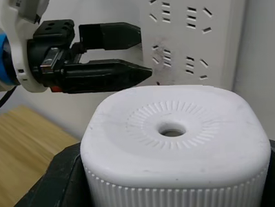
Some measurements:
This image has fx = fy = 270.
camera depth of the power strip at 195,15 = 21 cm.
depth reading for the mosquito repellent heater at 175,177 = 6 cm.
the spot at pixel 3,73 distance from viewpoint = 25 cm.
the spot at pixel 30,138 observed depth = 54 cm.
